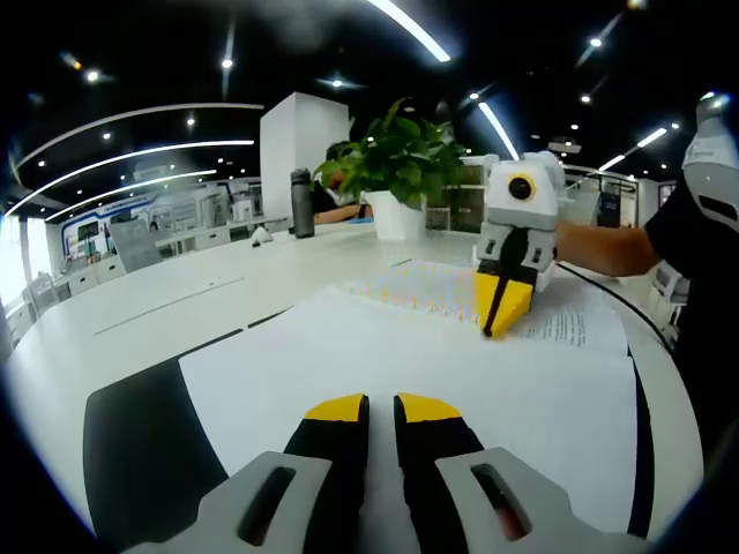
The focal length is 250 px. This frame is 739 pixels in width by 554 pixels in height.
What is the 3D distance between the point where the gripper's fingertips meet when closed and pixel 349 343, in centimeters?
5.7

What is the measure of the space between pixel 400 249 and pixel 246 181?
577.4 centimetres

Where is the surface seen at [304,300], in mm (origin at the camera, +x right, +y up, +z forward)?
(-81, -21, 261)

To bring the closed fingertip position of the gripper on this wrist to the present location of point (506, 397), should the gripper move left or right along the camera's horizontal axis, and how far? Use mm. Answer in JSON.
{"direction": "right", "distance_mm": 74}

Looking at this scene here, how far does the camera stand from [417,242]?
56.2 centimetres

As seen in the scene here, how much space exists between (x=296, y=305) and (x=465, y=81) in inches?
159.27

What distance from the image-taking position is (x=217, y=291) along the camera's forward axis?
30.3cm

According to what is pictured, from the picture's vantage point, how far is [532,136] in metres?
3.73

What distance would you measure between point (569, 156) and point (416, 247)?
624.6 centimetres

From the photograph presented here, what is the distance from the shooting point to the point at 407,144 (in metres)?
0.50

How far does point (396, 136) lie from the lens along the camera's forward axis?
0.50 meters

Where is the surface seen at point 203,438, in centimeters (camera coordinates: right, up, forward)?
(-9.1, -8.2, 8.4)

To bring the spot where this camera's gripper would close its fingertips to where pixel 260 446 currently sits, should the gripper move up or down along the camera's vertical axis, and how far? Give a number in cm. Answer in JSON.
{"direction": "down", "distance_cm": 2.8}

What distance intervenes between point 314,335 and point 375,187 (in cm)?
46.7

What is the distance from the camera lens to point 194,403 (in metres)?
0.11

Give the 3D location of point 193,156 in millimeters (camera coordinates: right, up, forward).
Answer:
(-4039, 2748, 3695)

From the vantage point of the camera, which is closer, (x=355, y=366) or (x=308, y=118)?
(x=355, y=366)

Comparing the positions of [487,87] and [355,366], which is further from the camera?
[487,87]

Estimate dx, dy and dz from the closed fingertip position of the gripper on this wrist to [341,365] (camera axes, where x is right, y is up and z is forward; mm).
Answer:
(-21, -4, 28)

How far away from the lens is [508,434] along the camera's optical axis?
8.8 cm

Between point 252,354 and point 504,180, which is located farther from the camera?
point 504,180

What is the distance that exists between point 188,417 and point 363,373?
0.379ft

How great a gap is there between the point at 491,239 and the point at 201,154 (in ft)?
19.94

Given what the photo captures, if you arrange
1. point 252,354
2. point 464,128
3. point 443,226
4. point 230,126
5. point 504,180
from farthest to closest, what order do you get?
point 464,128, point 230,126, point 443,226, point 504,180, point 252,354

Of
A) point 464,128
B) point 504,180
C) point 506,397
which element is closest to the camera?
point 506,397

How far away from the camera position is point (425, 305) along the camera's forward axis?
0.23 metres

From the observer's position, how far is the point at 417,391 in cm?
12.6
